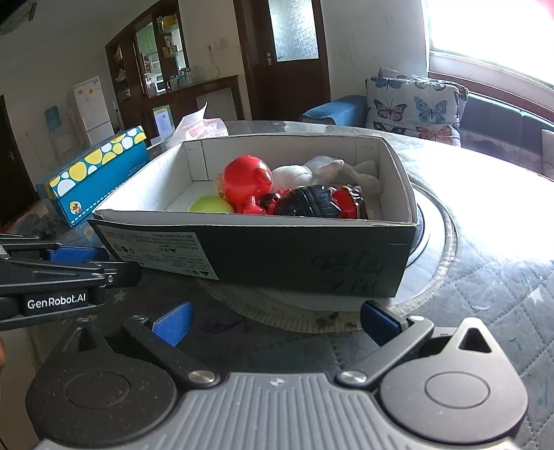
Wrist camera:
The camera is separated from point <306, 213> by 20.1 cm.
The distance between the lens and point <138, 196> is 26.6 cm.
Measured from the camera, point <161, 156> is 29.5 cm away.
Relative to the camera, point <333, 317> sits at a depth of 17.6 cm.
Relative to the camera, point <439, 305> sits at a depth of 16.7 cm.
From the viewpoint of this photo, point <320, 109> is 126.1 cm away.
A string stretched from point <306, 213> to point <220, 105> would measure 274.8 cm.
distance from point <333, 317> to point <161, 156> is roughly 27.6 cm
